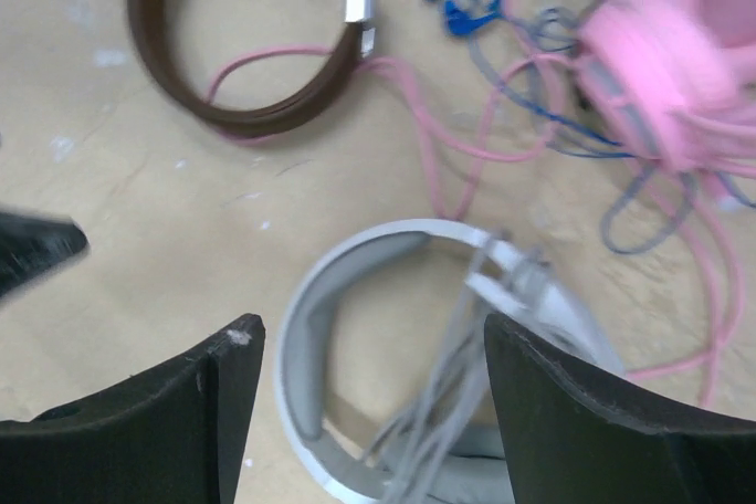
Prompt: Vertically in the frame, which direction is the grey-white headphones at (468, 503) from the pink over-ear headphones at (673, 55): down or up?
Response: down

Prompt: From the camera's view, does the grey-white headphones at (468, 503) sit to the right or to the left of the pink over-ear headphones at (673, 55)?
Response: left

